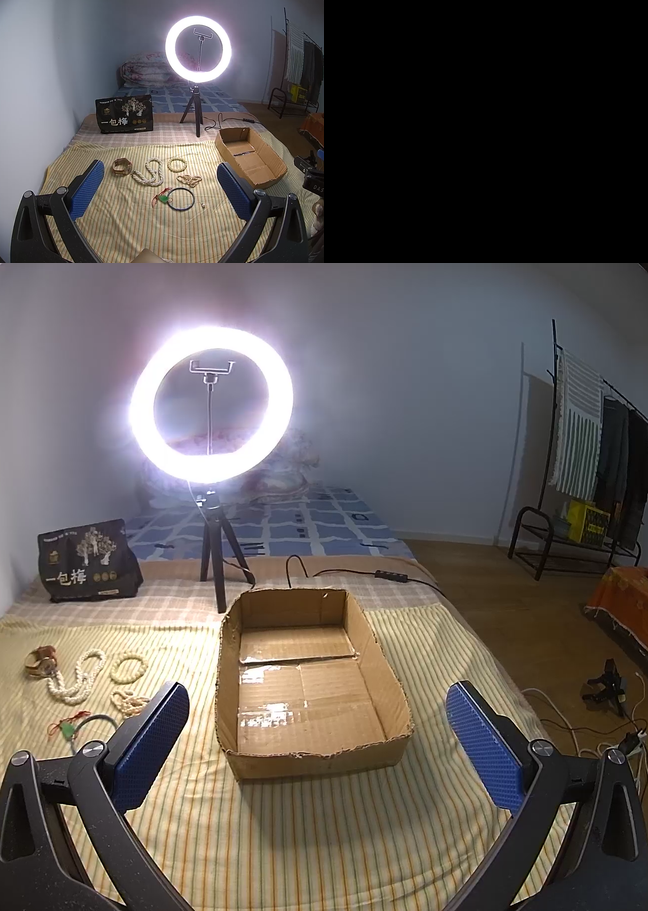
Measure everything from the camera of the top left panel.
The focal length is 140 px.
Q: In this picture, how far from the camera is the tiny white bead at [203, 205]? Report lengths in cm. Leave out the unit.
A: 29.6
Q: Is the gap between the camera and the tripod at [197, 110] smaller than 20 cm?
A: no
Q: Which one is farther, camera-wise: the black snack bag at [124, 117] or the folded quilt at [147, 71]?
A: folded quilt
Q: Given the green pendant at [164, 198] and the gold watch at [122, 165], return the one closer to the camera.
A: green pendant
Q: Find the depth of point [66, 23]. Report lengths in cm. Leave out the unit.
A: 33.3
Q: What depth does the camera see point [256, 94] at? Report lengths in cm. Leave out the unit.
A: 178.4
